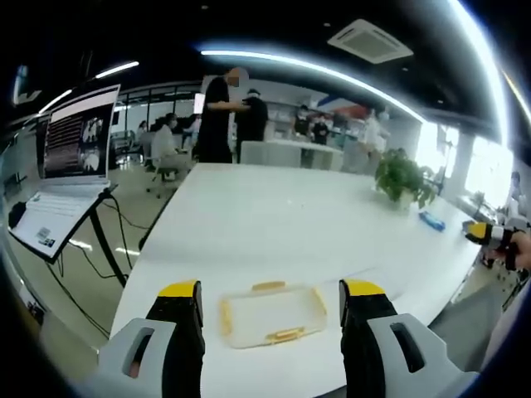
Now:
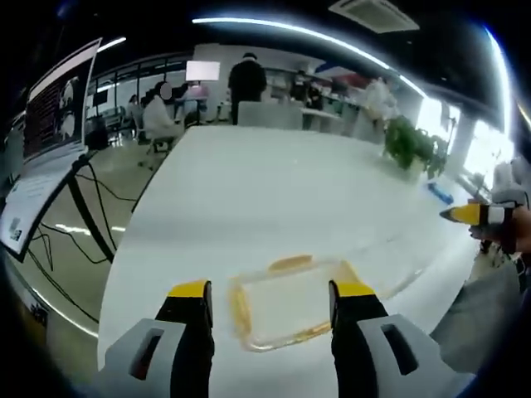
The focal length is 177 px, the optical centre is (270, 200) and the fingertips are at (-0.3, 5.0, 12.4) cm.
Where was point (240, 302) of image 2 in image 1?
[226, 311]
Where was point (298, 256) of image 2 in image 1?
[273, 281]
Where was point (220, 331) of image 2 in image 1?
[210, 332]
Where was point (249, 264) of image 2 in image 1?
[236, 285]
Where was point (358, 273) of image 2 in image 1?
[327, 297]
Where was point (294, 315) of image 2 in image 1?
[269, 324]
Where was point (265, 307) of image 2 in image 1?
[246, 317]
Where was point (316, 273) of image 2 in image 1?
[289, 295]
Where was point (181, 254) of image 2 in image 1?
[184, 275]
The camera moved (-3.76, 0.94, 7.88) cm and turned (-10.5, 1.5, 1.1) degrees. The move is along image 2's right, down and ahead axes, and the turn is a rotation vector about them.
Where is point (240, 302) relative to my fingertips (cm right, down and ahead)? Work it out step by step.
In image 1: (226, 311)
Lens distortion: too large to triangulate
Estimated depth ≈ 20.0 cm
Right of the camera ≈ -3.9 cm
Down from the camera ≈ 13.3 cm
Offset = (right, down, depth) − fingertips = (-3.9, 13.3, 20.0) − (-0.3, 5.0, 12.4) = (-3.6, 8.3, 7.6) cm
Between the fingers? no
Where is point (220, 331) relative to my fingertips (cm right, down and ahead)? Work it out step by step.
In image 1: (210, 332)
Lens distortion: too large to triangulate
Estimated depth ≈ 16.2 cm
Right of the camera ≈ -6.0 cm
Down from the camera ≈ 15.6 cm
Offset = (right, down, depth) − fingertips = (-6.0, 15.6, 16.2) − (-0.3, 5.0, 12.4) = (-5.7, 10.6, 3.8) cm
Between the fingers? no
